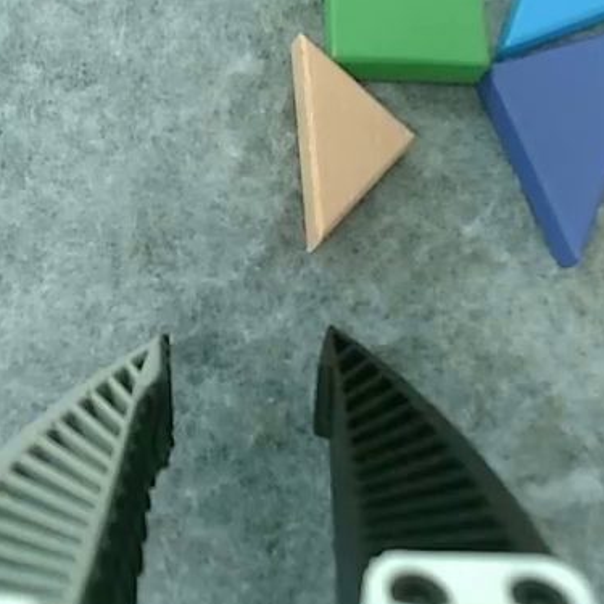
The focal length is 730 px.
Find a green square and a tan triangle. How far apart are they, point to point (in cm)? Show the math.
Green square: pixel (405, 13), depth ≈ 16.1 cm
Tan triangle: pixel (351, 139), depth ≈ 15.3 cm
Difference in the image plane ≈ 3.2 cm
Depth difference = 16.1 - 15.3 = 0.8 cm
Total distance = sqrt(difference in the image plane^2 + depth difference^2) = sqrt(3.2^2 + 0.8^2) = 3.3 cm
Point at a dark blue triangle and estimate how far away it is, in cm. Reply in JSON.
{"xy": [559, 105], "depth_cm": 16.2}
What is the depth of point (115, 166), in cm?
15.7
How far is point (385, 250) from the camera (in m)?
0.16
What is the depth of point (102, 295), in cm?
15.0
